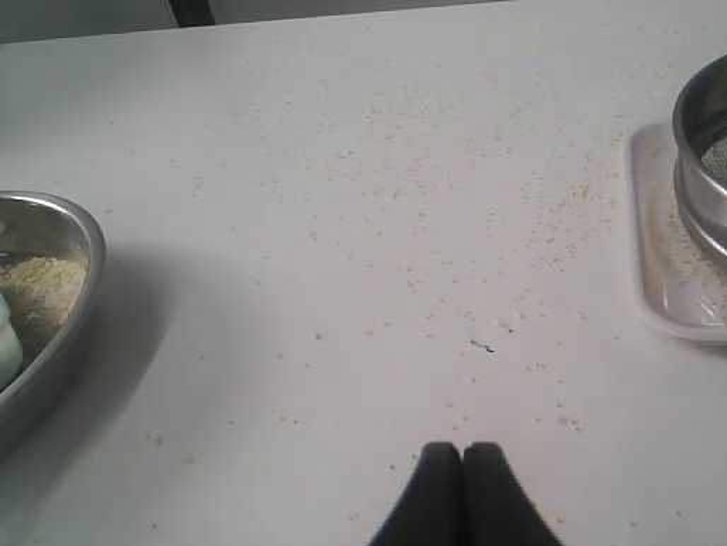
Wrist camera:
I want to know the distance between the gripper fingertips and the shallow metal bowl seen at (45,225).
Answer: Close to 36.3 centimeters.
